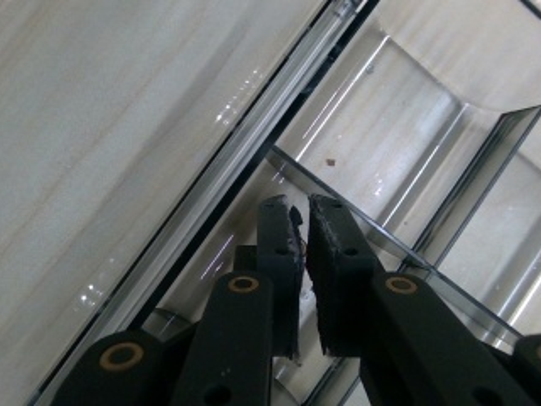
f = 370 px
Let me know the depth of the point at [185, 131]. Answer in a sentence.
In camera coordinates, the point at [185, 131] has a depth of 118mm.
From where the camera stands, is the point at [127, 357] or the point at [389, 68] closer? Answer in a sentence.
Of the point at [127, 357] and the point at [389, 68], the one in front from the camera's view is the point at [127, 357].
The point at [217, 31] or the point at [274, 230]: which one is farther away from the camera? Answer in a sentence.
Between the point at [217, 31] and the point at [274, 230], the one lying at greater depth is the point at [217, 31].
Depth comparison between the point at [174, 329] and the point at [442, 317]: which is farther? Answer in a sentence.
Of the pair the point at [174, 329] and the point at [442, 317], the one farther out is the point at [174, 329].
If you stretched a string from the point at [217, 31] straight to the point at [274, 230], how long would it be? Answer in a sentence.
The segment joining the point at [217, 31] and the point at [274, 230] has a length of 72mm.
